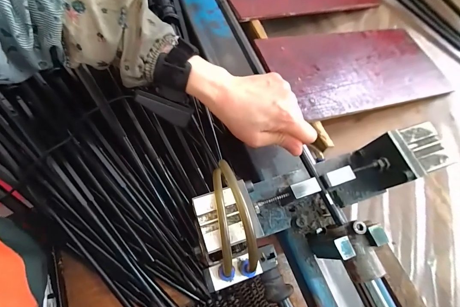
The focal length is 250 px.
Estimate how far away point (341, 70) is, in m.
0.435
